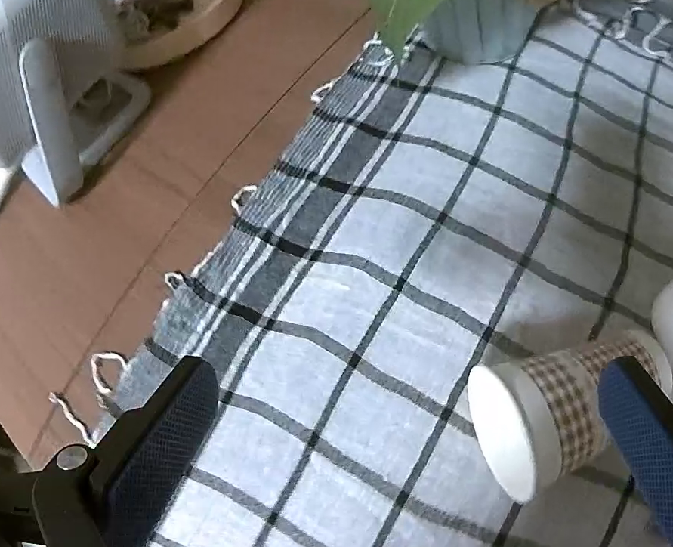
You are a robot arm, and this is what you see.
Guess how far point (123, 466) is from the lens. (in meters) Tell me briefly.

Measured from the camera, point (123, 466) is 0.073 meters away.

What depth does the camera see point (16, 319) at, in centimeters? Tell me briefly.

Point (16, 319) sits 33.4 centimeters from the camera.

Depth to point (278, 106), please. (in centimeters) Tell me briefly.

Point (278, 106) has a depth from the camera of 36.9 centimeters.

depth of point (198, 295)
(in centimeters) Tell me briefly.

Point (198, 295) appears at a camera distance of 30.5 centimeters.

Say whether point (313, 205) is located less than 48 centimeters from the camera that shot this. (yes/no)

yes

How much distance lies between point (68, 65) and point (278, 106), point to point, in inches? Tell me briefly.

A straight line from point (68, 65) to point (278, 106) would be 7.2 inches long.

